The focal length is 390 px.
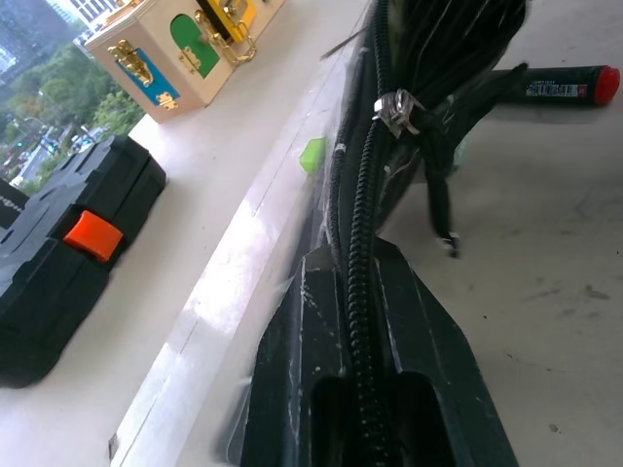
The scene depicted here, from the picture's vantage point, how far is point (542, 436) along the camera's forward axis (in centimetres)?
11.5

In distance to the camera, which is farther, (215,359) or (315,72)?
(315,72)

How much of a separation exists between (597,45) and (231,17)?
0.384 meters

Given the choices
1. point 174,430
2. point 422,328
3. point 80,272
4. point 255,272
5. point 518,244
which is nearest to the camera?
point 422,328

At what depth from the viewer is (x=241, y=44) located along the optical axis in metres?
0.472

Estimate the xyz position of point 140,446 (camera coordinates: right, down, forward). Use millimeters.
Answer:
(-85, 104, 189)

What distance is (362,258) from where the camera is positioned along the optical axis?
0.229 feet

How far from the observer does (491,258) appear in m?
0.157

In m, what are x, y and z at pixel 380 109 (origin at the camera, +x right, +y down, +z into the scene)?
(0.015, -0.029, 0.088)

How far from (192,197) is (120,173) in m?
0.063

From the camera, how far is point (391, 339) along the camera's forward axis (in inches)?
2.38

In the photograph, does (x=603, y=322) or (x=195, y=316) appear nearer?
(x=603, y=322)

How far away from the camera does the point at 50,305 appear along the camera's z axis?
10.39 inches

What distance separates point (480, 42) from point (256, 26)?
18.54 inches

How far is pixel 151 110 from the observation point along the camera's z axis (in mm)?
481

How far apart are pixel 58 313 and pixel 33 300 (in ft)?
0.063

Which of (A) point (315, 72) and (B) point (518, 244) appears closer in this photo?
(B) point (518, 244)

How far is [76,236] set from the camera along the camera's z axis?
28.0 cm

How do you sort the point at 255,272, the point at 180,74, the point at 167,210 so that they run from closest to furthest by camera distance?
the point at 255,272, the point at 167,210, the point at 180,74

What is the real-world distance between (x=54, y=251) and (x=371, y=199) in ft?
0.902

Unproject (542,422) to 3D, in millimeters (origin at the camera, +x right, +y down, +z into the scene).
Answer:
(71, 57, 117)

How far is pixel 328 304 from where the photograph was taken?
0.065m

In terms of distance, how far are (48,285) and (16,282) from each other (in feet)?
0.060
